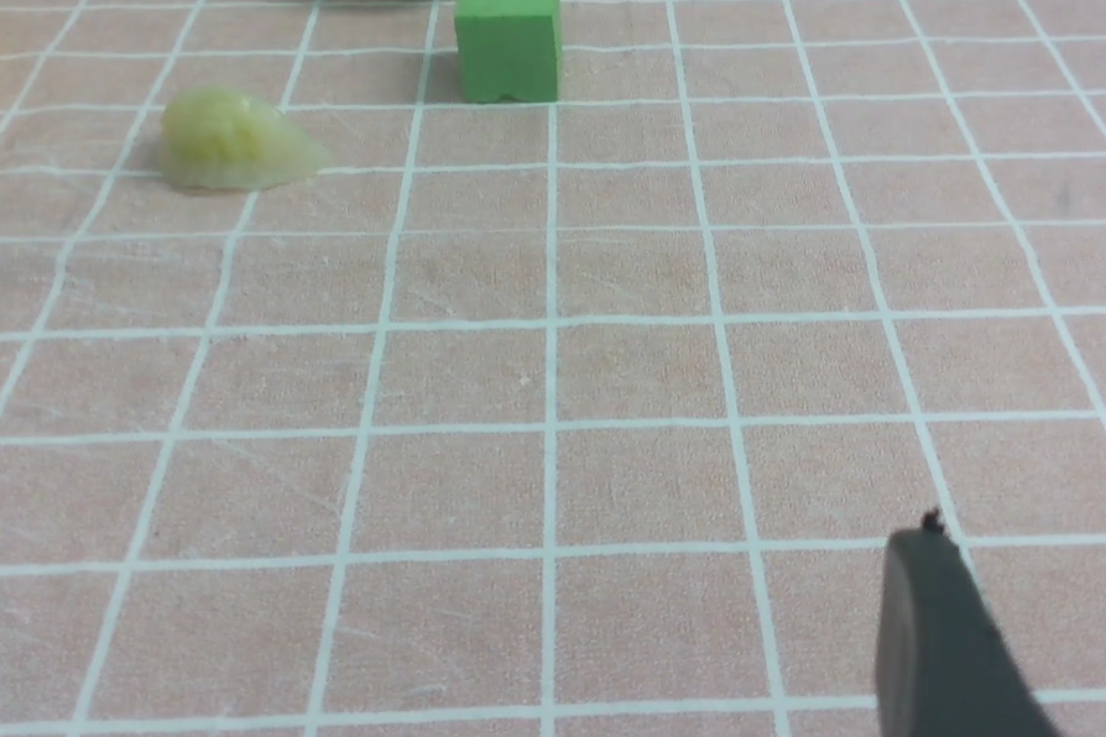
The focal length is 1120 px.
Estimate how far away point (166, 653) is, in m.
0.250
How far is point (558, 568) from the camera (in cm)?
26.7
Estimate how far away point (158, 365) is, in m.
0.318
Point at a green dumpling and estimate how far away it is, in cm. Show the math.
Position in the image: (231, 142)
Opposite edges: (159, 136), (317, 142)
Span in pixels = sqrt((317 - 159)^2 + (142 - 136)^2) = 158 px
Physical span: about 5.1 cm
Depth = focal length * physical span / span in pixels = 1120 * 5.1 / 158 = 36.2 cm
